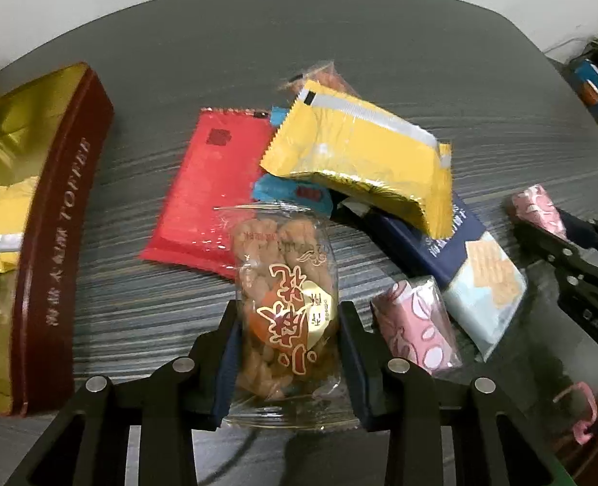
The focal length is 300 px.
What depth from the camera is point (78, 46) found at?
235 millimetres

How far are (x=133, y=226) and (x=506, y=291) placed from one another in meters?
0.229

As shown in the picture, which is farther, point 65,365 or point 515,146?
point 515,146

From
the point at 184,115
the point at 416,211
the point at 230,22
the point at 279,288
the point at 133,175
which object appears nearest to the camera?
the point at 279,288

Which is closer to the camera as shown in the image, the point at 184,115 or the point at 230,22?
the point at 184,115

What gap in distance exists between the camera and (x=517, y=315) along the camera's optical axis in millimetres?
159

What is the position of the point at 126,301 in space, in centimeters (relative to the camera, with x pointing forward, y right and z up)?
(14.6, -9.7, -3.4)

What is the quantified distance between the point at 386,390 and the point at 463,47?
387mm

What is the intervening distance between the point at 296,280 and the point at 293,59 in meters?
0.206

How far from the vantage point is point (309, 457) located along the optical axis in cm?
12.5

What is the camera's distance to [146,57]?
220mm

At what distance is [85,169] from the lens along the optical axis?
0.162m

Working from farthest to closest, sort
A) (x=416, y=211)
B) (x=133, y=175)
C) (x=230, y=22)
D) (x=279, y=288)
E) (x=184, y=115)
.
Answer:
1. (x=230, y=22)
2. (x=184, y=115)
3. (x=133, y=175)
4. (x=416, y=211)
5. (x=279, y=288)

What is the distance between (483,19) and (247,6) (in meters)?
0.403

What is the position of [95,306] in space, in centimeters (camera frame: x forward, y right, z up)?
(14.3, -11.9, -3.9)

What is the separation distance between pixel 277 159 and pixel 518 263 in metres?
0.182

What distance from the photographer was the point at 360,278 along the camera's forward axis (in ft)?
0.528

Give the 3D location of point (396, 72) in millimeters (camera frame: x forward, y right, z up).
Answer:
(229, 90, 154)

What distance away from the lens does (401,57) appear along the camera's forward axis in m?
0.240

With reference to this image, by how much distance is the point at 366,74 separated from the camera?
223mm

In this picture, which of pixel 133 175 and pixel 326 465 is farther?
pixel 133 175

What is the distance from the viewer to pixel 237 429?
0.128 meters

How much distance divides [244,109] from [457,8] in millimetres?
438
